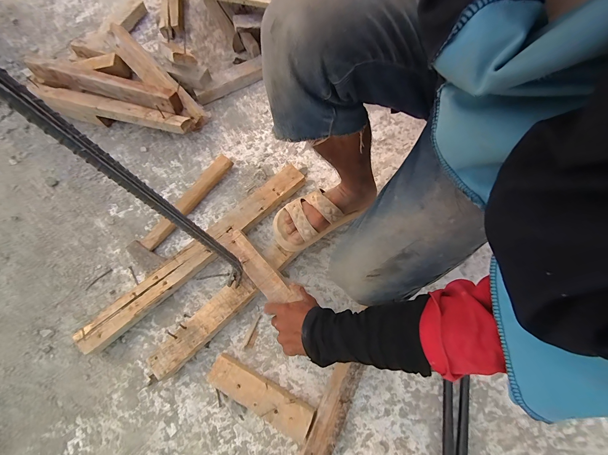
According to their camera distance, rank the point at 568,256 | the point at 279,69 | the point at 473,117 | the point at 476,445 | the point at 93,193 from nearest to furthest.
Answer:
1. the point at 568,256
2. the point at 473,117
3. the point at 279,69
4. the point at 476,445
5. the point at 93,193

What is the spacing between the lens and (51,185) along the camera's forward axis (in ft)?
2.396

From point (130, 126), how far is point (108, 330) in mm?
573

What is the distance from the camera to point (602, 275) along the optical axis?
0.116 meters

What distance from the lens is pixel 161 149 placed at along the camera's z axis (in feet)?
2.485

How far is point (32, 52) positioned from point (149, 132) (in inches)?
24.38

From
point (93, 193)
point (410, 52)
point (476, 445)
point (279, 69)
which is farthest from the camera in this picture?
point (93, 193)

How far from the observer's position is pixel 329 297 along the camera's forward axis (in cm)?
59.5

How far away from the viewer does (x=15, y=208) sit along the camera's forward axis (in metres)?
0.718

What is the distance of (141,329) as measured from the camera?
58.9 cm

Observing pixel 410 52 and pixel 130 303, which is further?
pixel 130 303

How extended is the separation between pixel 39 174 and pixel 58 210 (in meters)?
0.148

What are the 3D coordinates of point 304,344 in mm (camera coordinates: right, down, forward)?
(2, 185, 422)

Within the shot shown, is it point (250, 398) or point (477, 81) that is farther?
point (250, 398)

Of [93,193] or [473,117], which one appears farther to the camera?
[93,193]

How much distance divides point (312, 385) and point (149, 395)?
33.2cm

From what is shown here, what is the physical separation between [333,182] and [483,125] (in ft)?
1.708

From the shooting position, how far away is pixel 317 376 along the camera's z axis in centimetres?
53.8

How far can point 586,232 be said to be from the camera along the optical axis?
0.118m

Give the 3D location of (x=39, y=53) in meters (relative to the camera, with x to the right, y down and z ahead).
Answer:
(-0.929, -0.611, 0.936)

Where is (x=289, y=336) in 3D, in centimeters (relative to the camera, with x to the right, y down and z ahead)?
(-2.4, 18.1, 44.5)

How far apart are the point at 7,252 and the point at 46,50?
30.05 inches

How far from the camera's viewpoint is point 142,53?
736 mm
